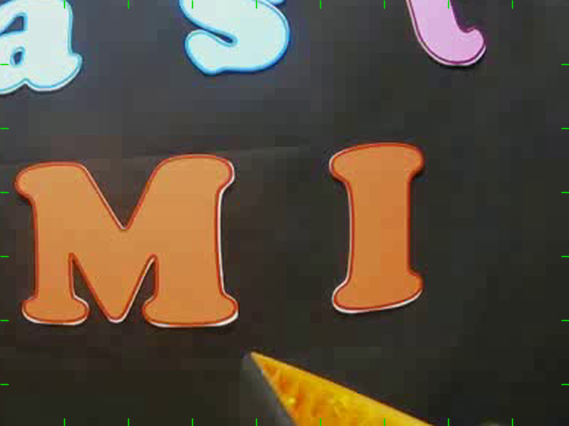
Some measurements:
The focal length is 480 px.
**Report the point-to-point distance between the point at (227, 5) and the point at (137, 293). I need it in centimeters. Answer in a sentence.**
Measured point to point, the point at (227, 5) and the point at (137, 293) are 56.8 centimetres apart.

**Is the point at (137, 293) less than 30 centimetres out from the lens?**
No

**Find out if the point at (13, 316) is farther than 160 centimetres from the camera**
No

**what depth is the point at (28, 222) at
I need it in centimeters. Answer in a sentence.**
The picture puts the point at (28, 222) at a depth of 70.7 centimetres.

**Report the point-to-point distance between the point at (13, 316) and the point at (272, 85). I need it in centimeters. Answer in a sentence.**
The point at (272, 85) lies at a distance from the point at (13, 316) of about 60.9 centimetres.

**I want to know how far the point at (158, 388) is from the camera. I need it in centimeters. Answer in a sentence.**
The z-distance from the camera to the point at (158, 388) is 69.8 centimetres.

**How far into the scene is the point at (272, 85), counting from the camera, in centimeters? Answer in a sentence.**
The estimated depth of the point at (272, 85) from the camera is 74.5 centimetres.

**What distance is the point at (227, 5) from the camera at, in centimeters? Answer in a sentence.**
From where the picture was taken, the point at (227, 5) is about 75.6 centimetres away.

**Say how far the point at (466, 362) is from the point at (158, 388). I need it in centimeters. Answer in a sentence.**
Measured point to point, the point at (466, 362) and the point at (158, 388) are 50.5 centimetres apart.

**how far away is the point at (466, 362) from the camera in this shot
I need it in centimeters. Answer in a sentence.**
The point at (466, 362) lies at roughly 73.9 centimetres from the camera.

